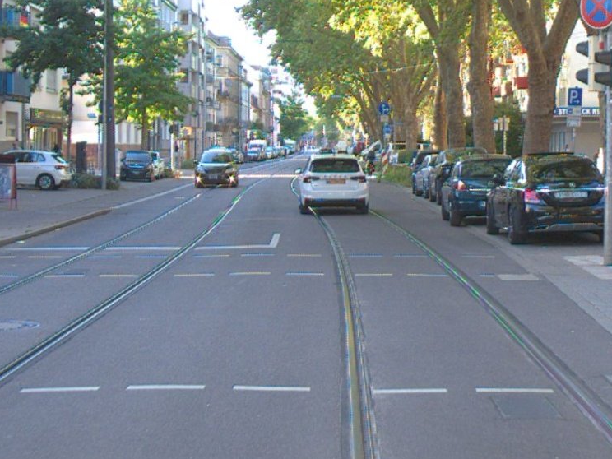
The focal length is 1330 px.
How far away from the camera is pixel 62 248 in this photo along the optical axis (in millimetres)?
21876

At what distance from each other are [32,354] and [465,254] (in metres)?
10.4

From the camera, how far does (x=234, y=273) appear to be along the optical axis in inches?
667

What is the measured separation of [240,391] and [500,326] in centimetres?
396

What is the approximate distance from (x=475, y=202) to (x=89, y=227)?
802cm

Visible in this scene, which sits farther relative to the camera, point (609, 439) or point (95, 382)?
point (95, 382)

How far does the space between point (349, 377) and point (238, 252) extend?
446 inches

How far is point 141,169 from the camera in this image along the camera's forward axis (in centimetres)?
6667

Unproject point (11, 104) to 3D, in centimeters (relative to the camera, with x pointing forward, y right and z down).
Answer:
(6571, -1437, -583)

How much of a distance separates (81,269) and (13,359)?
7.71 meters

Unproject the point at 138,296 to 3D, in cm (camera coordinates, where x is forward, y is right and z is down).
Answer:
(1440, -179, 68)

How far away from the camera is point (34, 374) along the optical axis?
954 cm

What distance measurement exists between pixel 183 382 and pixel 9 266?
33.2 ft

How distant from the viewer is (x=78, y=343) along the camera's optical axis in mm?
11118

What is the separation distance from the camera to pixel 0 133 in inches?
2494

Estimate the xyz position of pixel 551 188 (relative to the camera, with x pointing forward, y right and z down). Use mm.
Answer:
(21456, 3992, -634)

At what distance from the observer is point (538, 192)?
2135 cm

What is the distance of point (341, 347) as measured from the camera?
1059cm

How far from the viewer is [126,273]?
56.2 feet
